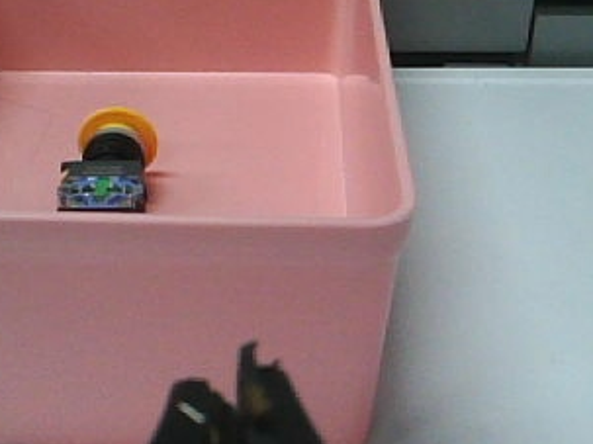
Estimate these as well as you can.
What's the depth of the button at <108, 165> in this frame (centimetres)? Round it.
Answer: 42 cm
how far away is the pink bin at <28, 306> from the camera in this shot
[centimetres] Round it.
Answer: 28 cm
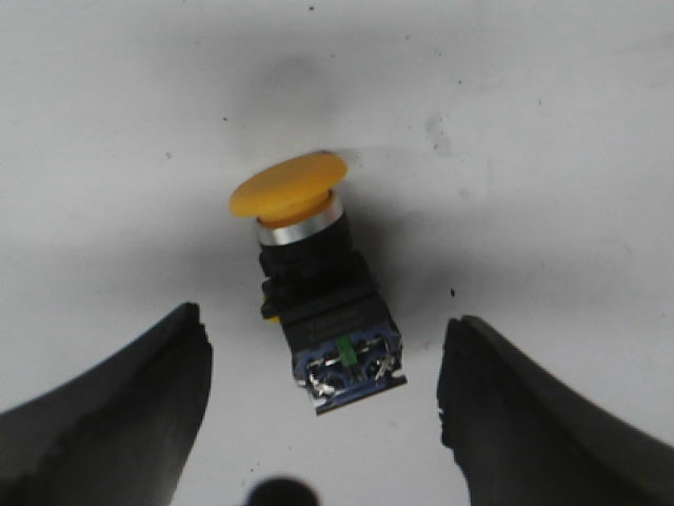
What's the depth of the button at <315, 284> in this frame (centimetres)? Round it.
Answer: 16 cm
how far away is the surface at <602, 169> from the camera in this shot
[centimetres] Round it.
Answer: 18 cm
